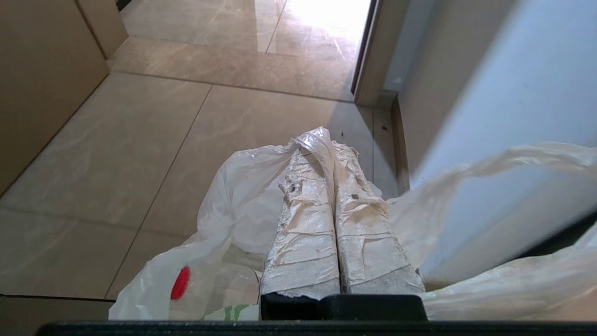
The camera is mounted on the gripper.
Could you estimate how far the spot at pixel (478, 36) is from the camera, in cm?
=> roughly 57.0 centimeters
Could you estimate how far the spot at pixel (213, 122) is from the camera, in cm?
=> roughly 102.8 centimeters
I want to know how far the spot at pixel (54, 146) is from the camera. Use cm.
=> roughly 92.8 centimeters
Tell me the distance between the camera and the spot at pixel (455, 231). Use cm.
=> roughly 56.1 centimeters
